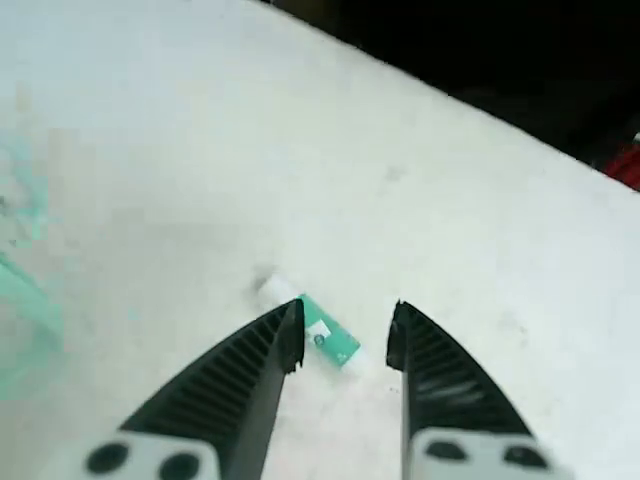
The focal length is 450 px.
> what is distance of pixel (115,40) to the camera
Give it in millimetres. Tell me briefly.
The camera is 355 mm from pixel (115,40).
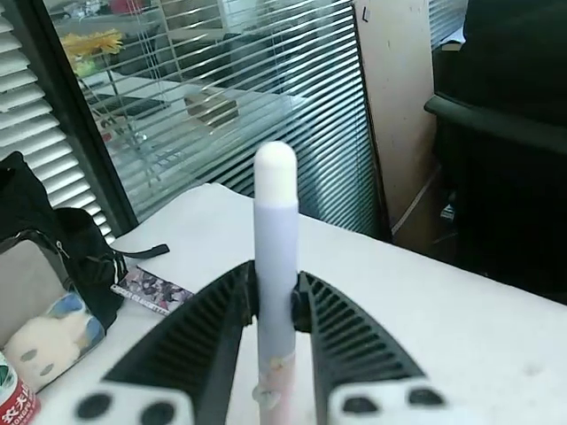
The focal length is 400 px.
> what is distance of the pen at (274,231) to the camera
Give it in millimetres. Tell me briefly.
The camera is 127 mm from the pen at (274,231).
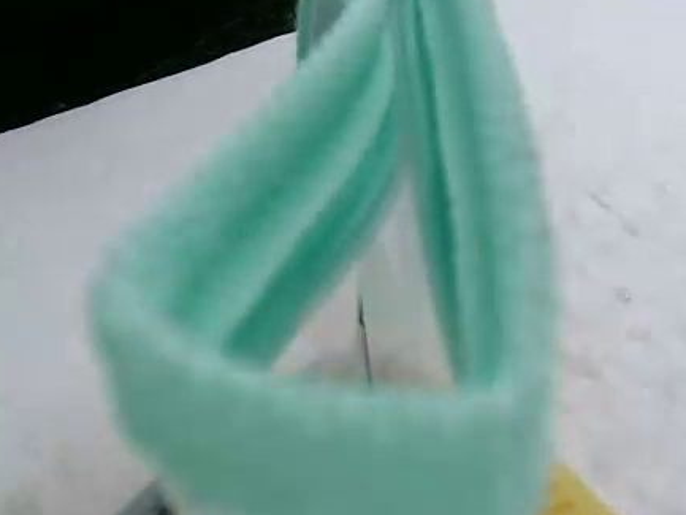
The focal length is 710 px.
> what is distance of pixel (7,476) to the camera
Give it in millimetres. Tell me briefly.
The camera is 298 mm from pixel (7,476).
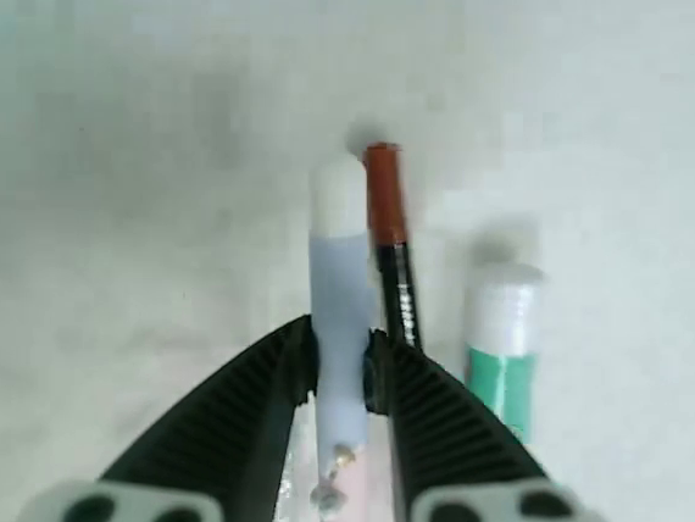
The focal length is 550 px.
> what is distance of pixel (545,20) to the camera
Give it in millimetres. Tell me briefly.
The camera is 131 mm from pixel (545,20).
